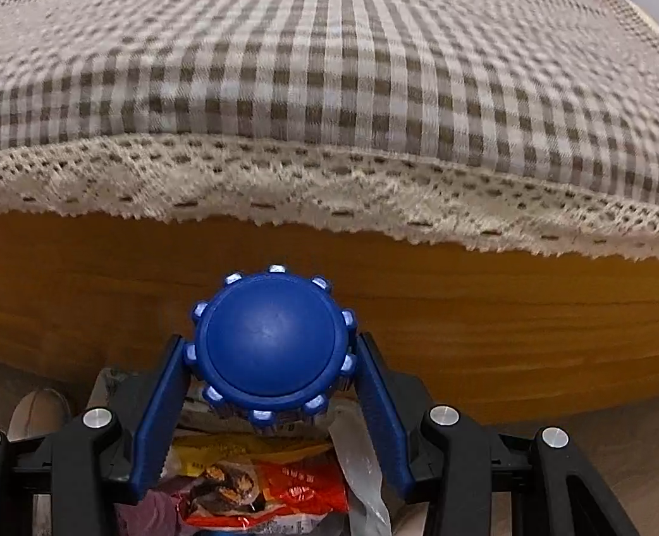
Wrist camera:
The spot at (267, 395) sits 101 millimetres from the camera.
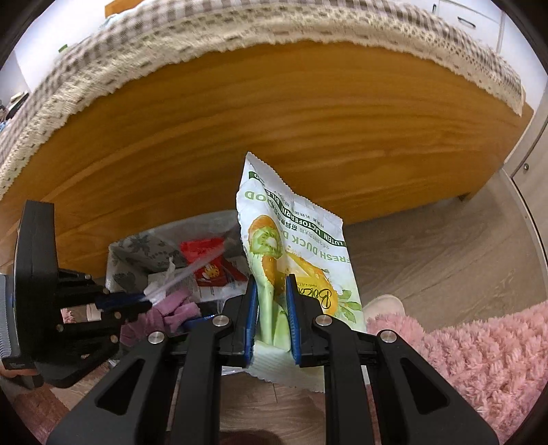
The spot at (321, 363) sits 64 millimetres from the camera.
